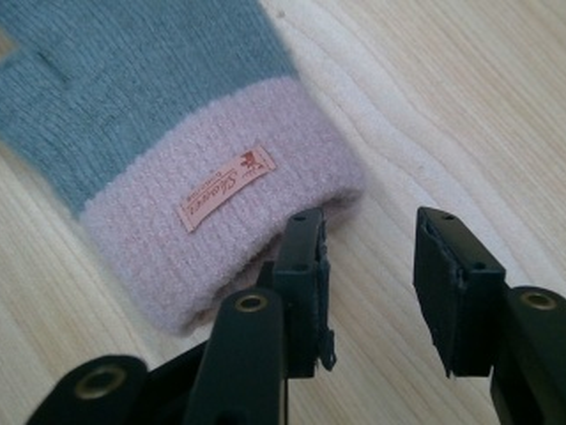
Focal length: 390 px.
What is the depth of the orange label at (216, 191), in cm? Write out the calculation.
Real size ≈ 3.4 cm
Edge pixels: (182, 218), (267, 153)
Size in the image = √((267 - 182)² + (218 - 153)²) = 107 px
Distance = focal length × real size / size in the image = 390 × 3.4 / 107 = 12.4 cm
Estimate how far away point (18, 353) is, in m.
0.132
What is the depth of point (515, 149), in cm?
16.9
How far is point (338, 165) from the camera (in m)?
0.114
